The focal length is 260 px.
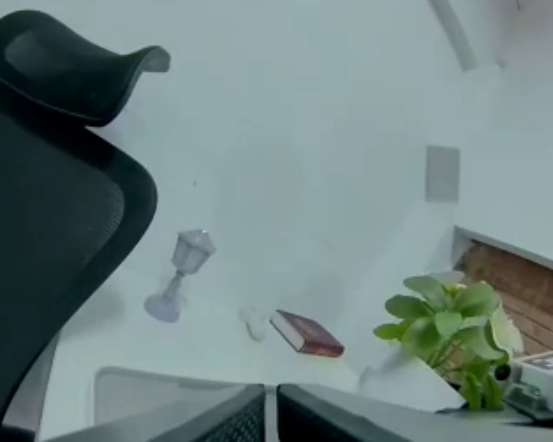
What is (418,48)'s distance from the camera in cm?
85.4

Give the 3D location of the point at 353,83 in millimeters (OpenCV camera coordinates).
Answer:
(227, -412, 750)

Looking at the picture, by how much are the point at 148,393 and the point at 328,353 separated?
0.617 m

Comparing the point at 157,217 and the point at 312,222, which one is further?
the point at 312,222

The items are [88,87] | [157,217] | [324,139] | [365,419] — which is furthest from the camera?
[324,139]

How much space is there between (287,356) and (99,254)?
1.670 ft

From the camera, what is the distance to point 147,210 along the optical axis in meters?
0.292

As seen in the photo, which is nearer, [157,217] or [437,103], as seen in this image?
[157,217]

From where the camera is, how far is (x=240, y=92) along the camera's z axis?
1.976 ft

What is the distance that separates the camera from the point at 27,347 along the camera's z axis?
0.212 meters

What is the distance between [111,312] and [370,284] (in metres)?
0.915

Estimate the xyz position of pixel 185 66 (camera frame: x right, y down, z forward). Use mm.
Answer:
(-191, -340, 527)

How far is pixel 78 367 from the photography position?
0.234 m

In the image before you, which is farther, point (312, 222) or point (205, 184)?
point (312, 222)

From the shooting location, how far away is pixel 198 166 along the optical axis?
0.596 metres

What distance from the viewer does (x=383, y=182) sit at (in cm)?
90.9

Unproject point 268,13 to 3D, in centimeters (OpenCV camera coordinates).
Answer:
(-1.5, -51.3, 58.0)

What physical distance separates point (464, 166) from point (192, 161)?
998 mm

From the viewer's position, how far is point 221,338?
0.511 m

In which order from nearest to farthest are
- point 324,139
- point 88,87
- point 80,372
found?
1. point 80,372
2. point 88,87
3. point 324,139

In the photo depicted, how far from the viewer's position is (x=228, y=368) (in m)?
0.422

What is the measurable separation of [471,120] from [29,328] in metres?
1.602

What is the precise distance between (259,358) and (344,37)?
2.882 ft
